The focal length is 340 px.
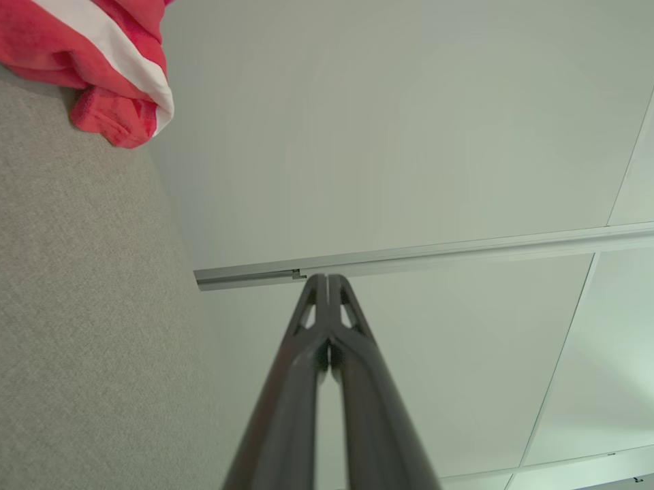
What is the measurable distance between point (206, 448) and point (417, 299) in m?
0.457

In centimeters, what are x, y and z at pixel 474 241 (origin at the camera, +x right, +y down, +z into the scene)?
(27.3, -0.7, 62.0)

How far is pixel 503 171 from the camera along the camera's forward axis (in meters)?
0.546

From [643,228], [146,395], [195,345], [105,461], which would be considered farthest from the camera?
[643,228]

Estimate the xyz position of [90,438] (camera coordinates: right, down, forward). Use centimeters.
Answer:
(-14.3, 11.8, 20.3)

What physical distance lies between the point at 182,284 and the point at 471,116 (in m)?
0.464

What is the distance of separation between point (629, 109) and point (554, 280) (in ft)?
1.115

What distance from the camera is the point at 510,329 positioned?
73.3 centimetres

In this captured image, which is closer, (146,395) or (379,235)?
(146,395)

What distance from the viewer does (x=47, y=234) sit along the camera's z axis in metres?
0.184

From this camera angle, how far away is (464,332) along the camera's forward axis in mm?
734

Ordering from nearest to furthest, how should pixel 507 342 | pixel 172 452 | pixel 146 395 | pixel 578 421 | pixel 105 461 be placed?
pixel 105 461, pixel 146 395, pixel 172 452, pixel 507 342, pixel 578 421

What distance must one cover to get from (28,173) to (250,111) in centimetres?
36.8

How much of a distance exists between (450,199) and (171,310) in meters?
0.455

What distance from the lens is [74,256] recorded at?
20.3 centimetres

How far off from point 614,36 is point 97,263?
685mm

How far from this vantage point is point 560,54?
0.462 metres

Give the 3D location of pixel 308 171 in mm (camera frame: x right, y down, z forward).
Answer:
(-29, -120, 547)

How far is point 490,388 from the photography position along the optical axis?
83.7cm

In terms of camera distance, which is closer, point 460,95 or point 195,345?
point 195,345

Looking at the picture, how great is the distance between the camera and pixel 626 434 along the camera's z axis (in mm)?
949

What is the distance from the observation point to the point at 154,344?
0.962 ft
